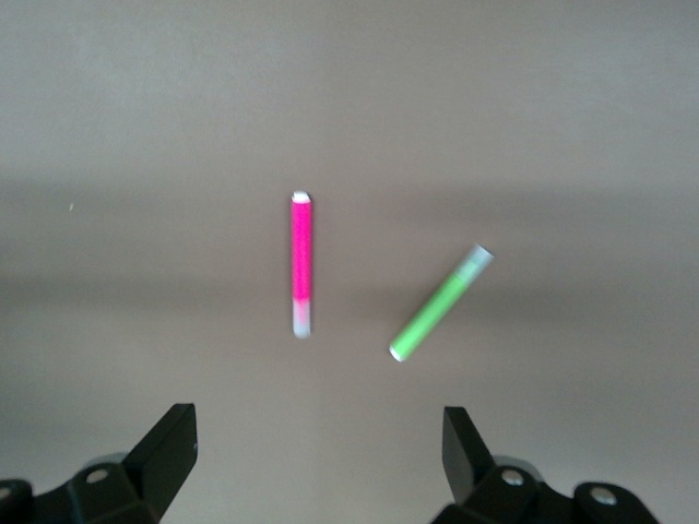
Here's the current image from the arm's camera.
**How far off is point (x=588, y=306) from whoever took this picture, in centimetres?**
40 centimetres.

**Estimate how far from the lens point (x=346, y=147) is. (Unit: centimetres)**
35 centimetres.

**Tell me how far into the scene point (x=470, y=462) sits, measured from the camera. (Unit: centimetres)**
11 centimetres.

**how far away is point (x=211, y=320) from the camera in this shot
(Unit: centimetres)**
41 centimetres.

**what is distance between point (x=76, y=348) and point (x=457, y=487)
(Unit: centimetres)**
42 centimetres.

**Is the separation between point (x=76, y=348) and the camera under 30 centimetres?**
Nope.

